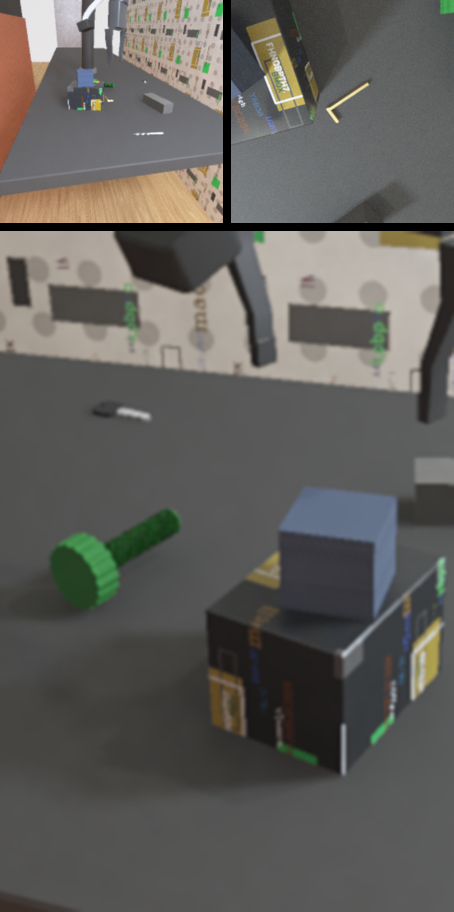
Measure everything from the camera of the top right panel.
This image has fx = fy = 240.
I'd like the distance from the camera to the box at (269, 46). Give it in inches.

5.1 inches

Please estimate how far the hex key at (343, 99) lies from the point at (243, 208). Give it in inches.

6.3 inches

Is the point at (243, 208) or the hex key at (343, 99) the nearer one?

the hex key at (343, 99)

Give me the range from the camera to the point at (277, 169). Give it in inches.

9.1 inches

